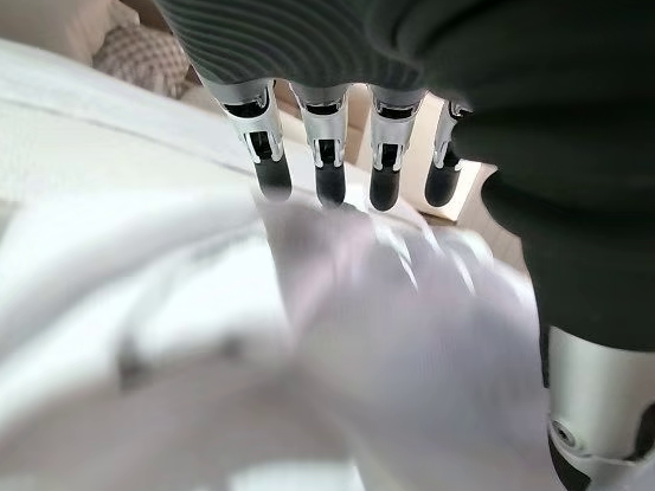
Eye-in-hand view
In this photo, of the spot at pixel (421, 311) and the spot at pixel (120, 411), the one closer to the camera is the spot at pixel (120, 411).
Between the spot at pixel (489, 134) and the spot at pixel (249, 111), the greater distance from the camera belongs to the spot at pixel (249, 111).
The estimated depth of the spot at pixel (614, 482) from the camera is 3.1 inches.
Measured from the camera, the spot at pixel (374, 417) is 3.6 inches away.
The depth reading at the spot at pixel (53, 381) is 3.4 inches.
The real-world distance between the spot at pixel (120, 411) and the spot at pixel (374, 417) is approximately 2.3 inches.
